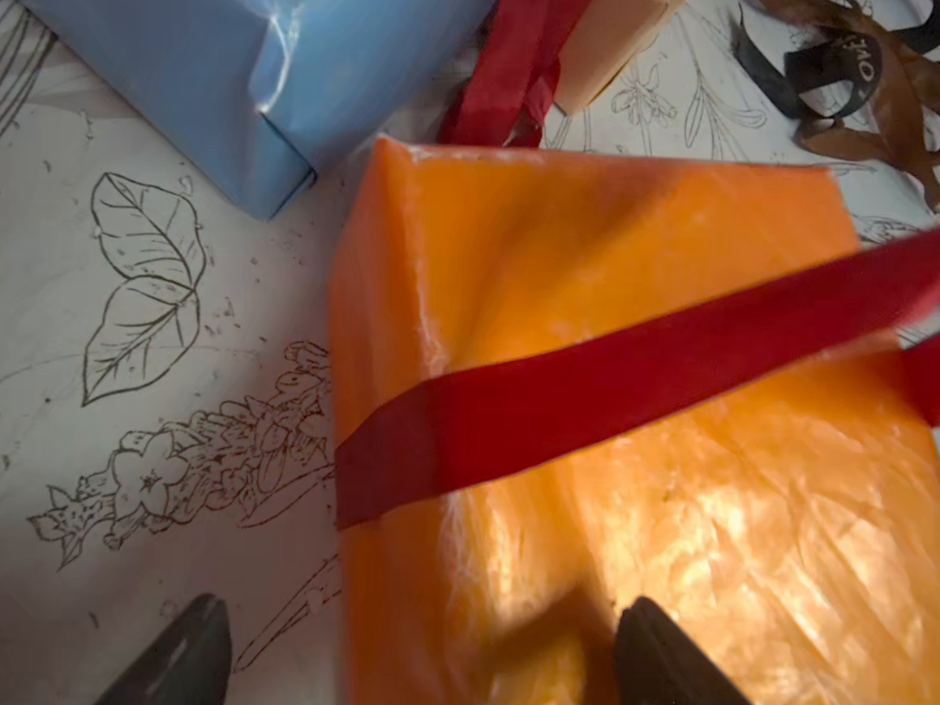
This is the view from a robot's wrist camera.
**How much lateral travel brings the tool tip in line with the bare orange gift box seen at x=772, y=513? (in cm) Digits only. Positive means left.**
-7.2

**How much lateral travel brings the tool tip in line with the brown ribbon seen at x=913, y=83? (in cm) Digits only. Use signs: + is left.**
-30.3

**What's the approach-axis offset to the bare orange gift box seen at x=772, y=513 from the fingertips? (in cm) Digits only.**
2.1

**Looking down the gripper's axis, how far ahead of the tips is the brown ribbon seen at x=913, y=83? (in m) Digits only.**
0.300

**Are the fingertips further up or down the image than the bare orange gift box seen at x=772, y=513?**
down

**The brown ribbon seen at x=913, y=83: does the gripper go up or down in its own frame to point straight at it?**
up

